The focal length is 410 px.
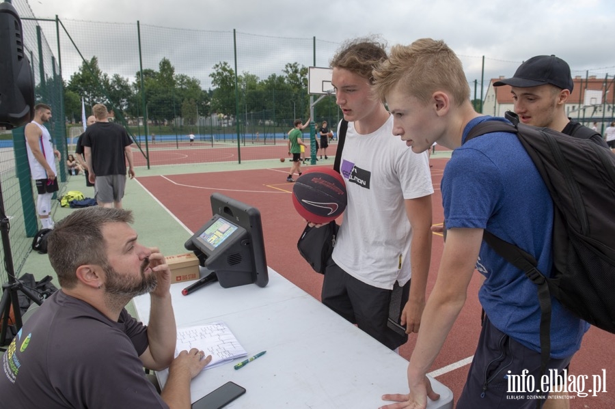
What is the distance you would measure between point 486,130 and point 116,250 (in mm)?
1322

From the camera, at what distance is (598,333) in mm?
3426

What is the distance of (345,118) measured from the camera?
2.14m

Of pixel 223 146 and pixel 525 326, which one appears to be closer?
pixel 525 326

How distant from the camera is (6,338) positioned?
10.1 ft

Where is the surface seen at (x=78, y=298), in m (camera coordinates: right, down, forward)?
(-0.80, 0.33, 1.42)

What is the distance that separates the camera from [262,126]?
29594 millimetres

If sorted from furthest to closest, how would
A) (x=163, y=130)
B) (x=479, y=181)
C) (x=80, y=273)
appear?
1. (x=163, y=130)
2. (x=80, y=273)
3. (x=479, y=181)

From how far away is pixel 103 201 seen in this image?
22.1 feet

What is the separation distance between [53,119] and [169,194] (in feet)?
12.0

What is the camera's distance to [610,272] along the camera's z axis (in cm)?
107

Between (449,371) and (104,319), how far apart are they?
241cm

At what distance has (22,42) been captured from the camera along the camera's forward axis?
249cm

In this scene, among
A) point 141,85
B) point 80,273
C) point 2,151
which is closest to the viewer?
point 80,273

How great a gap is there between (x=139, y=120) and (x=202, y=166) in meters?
5.61

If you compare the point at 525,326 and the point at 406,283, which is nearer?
the point at 525,326

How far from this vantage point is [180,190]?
35.1 feet

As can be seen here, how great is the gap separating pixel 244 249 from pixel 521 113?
186 centimetres

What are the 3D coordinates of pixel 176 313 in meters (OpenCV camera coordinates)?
(-0.69, 0.57, 2.14)

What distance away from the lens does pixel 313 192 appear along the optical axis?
7.00 ft

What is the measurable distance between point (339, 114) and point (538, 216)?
26456 mm

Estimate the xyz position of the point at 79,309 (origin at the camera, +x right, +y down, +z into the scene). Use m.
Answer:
(-0.76, 0.35, 1.35)

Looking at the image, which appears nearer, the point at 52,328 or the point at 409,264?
the point at 52,328
